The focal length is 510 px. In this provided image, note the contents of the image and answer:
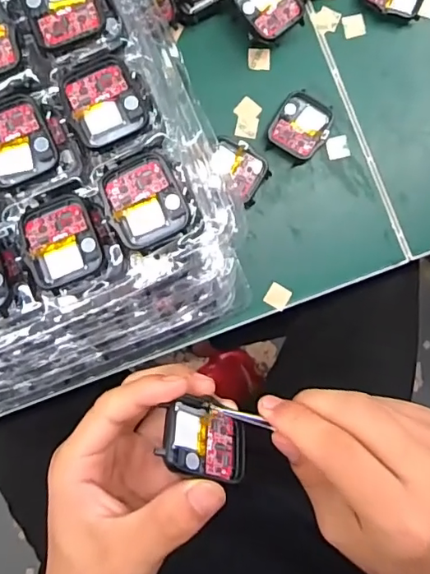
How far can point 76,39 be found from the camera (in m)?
0.250

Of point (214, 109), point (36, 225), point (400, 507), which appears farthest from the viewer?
point (214, 109)

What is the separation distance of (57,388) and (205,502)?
144mm

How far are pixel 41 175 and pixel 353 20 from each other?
10.21 inches

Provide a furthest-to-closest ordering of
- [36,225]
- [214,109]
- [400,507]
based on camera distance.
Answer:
[214,109]
[36,225]
[400,507]

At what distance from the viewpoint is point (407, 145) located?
0.367m

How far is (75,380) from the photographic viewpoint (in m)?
0.340

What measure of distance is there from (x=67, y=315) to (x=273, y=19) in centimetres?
23.8

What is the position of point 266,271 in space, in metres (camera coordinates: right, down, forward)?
(0.037, -0.012, 0.366)

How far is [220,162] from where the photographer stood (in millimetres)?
344

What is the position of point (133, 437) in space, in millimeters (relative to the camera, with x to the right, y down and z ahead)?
(-46, 84, 291)

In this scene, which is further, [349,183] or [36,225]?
[349,183]

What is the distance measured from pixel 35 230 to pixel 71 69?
0.280 feet

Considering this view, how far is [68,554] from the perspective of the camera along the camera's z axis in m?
0.256

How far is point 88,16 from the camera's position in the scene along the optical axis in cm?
24.8

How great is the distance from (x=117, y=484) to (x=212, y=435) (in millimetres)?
67

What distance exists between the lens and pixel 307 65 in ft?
1.178

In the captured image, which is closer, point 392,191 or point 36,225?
point 36,225

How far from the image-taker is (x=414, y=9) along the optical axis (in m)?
0.356

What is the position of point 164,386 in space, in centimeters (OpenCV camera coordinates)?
(-2.4, 4.7, 24.5)

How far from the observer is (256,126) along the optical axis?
0.361 metres

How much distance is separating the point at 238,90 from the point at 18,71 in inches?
6.51

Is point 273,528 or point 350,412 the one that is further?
point 273,528
